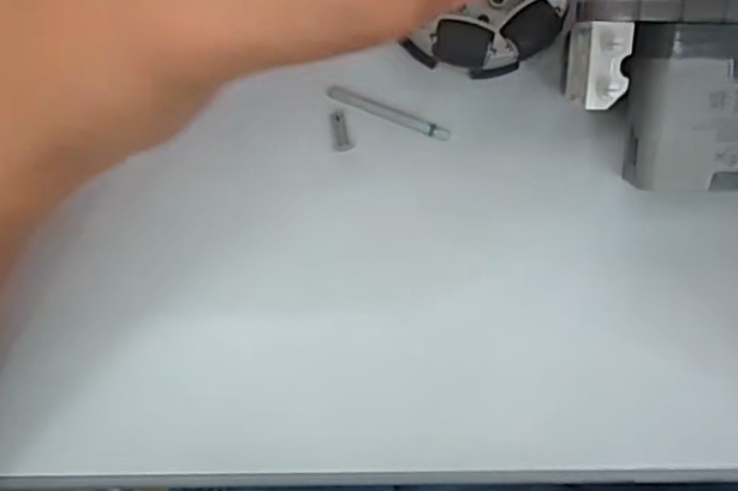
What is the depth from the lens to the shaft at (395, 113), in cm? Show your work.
Opposite edges: (325, 92), (450, 134)
Actual span across the line of sight ≈ 4.4 cm
Span in pixels = √((450 − 325)² + (134 − 92)²) = 132 px
Focal length ≈ 710 px
Distance from the camera = focal length × actual span ÷ span in pixels = 710 × 4.4 ÷ 132 = 23.7 cm
